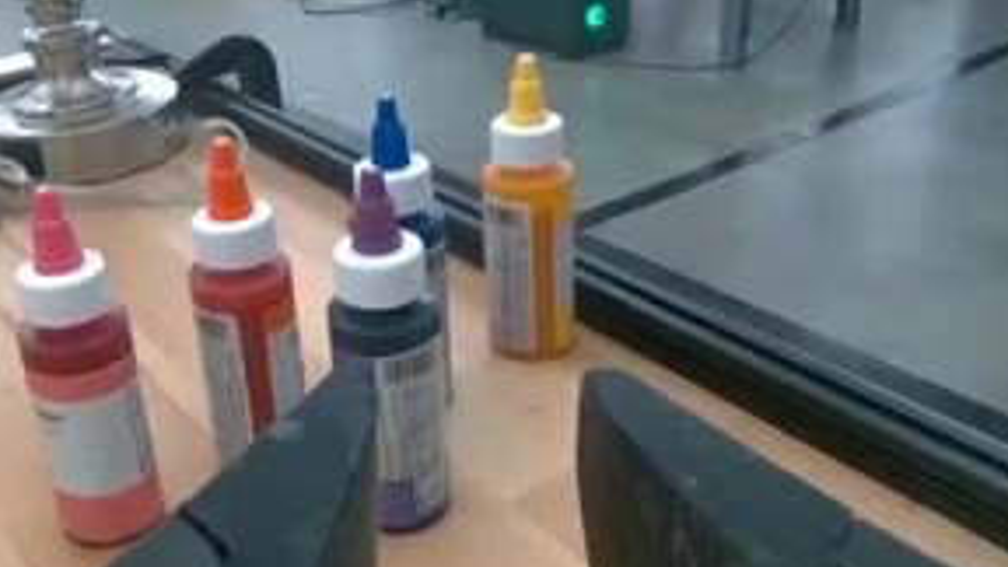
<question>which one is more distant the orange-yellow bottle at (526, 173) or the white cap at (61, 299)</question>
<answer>The orange-yellow bottle</answer>
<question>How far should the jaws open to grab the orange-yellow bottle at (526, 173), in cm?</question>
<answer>Roughly 3.4 centimetres</answer>
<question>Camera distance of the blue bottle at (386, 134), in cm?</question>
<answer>Roughly 39.8 centimetres</answer>
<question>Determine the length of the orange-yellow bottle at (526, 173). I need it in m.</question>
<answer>Roughly 0.121 metres</answer>
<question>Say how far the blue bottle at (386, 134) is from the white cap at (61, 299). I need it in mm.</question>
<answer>Roughly 130 millimetres</answer>
